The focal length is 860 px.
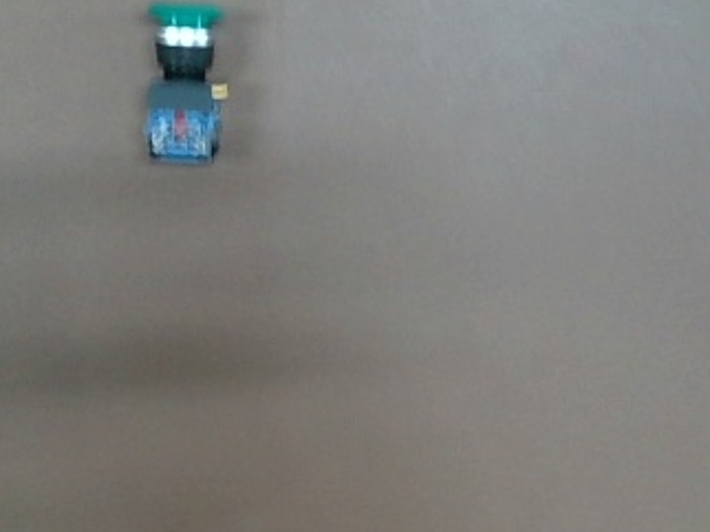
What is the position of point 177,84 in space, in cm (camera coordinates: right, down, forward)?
(-9.1, -9.2, 43.6)

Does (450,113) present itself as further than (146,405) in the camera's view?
No

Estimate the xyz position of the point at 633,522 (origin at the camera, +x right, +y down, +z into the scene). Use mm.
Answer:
(169, 155, 514)

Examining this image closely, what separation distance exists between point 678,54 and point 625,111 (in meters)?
0.040

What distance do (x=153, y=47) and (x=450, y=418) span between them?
26.6 centimetres

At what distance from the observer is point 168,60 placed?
434 mm

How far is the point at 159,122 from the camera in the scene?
17.08 inches

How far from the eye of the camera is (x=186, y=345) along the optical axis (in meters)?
0.489

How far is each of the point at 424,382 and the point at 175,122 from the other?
0.202m

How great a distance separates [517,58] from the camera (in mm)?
456

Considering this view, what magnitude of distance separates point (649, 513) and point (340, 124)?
29.6 cm

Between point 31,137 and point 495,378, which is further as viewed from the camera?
point 495,378

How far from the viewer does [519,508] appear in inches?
20.17

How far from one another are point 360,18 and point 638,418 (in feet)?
0.913

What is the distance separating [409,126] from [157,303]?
0.565 feet

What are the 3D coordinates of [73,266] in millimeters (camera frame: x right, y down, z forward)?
(-158, 0, 479)

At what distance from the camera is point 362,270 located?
0.481 metres

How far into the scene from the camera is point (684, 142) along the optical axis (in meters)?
0.466

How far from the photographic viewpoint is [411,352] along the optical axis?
19.31 inches

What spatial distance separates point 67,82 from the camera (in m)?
0.457

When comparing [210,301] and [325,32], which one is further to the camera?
[210,301]
